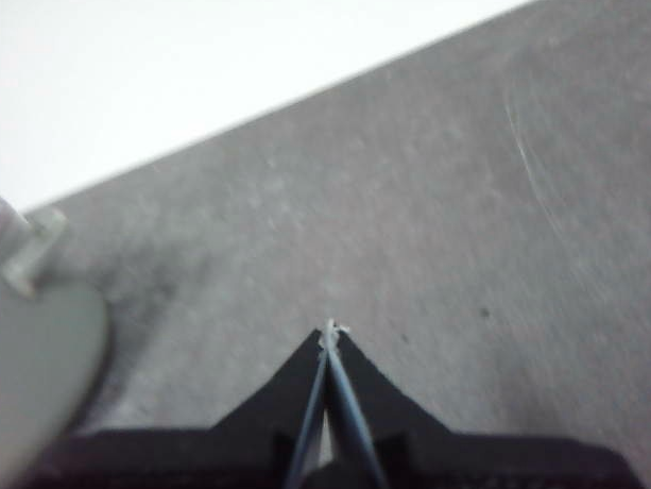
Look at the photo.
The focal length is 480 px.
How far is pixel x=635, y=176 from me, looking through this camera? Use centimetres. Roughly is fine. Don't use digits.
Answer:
Thirty-four centimetres.
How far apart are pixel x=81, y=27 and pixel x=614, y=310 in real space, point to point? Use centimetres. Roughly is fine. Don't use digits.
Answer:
Seventy-three centimetres.
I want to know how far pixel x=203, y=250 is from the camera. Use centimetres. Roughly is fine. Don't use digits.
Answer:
Fifty centimetres.
